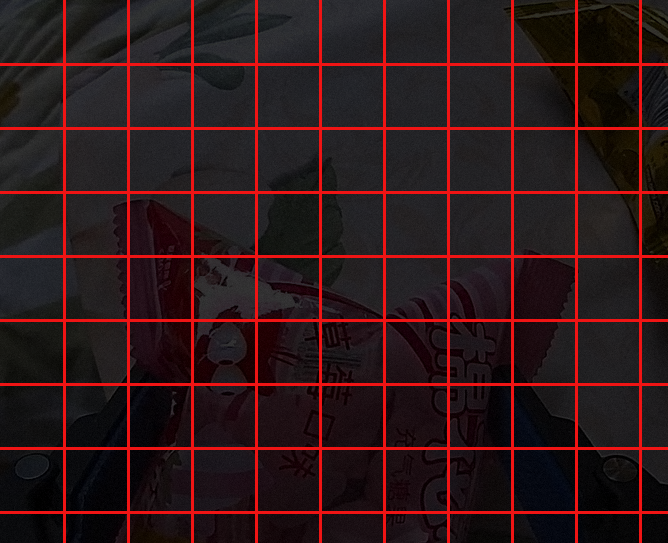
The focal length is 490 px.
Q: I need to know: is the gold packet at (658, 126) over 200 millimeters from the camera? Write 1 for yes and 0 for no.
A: 0
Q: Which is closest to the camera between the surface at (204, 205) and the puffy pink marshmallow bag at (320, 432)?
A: The puffy pink marshmallow bag at (320, 432) sits closer.
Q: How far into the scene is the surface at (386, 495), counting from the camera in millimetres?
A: Close to 93 millimeters.
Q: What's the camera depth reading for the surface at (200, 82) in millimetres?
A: Maybe 193 millimeters.
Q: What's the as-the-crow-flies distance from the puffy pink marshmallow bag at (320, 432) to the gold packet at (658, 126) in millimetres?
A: It's about 142 millimeters.
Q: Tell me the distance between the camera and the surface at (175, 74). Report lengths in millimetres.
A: Roughly 197 millimeters from the viewpoint.
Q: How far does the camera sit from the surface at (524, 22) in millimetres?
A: 167 millimeters or so.
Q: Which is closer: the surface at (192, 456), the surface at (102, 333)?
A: It's the surface at (192, 456).
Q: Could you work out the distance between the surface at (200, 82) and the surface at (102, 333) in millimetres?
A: approx 110 millimeters
